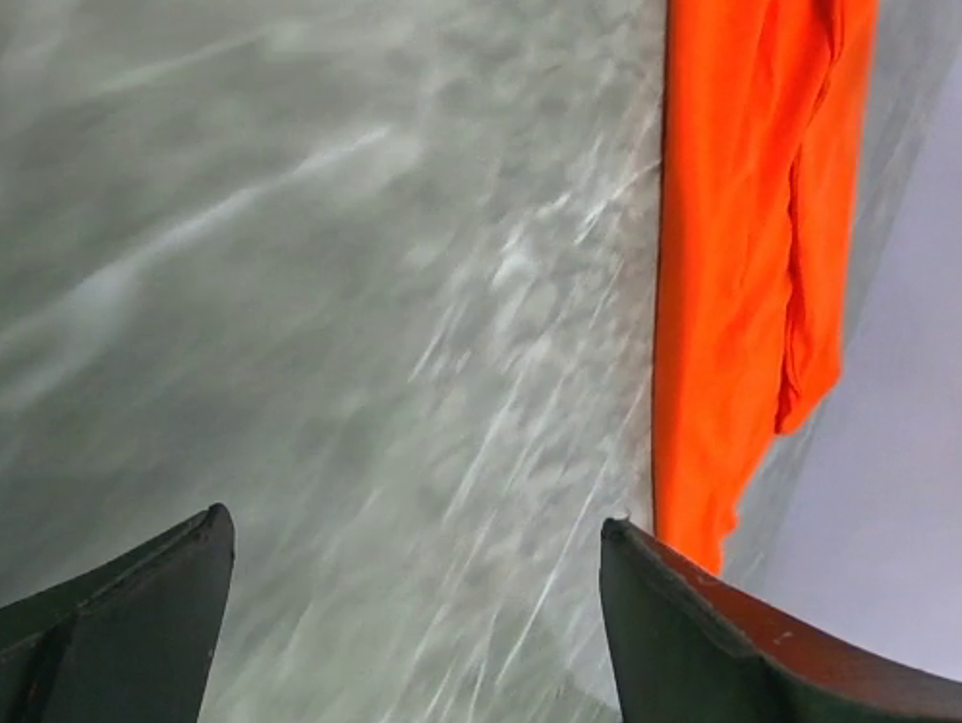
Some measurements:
the fabric seen at (769,49) left-right relation to gripper: Right.
viewer distance to the fabric seen at (769,49): 0.317 metres.
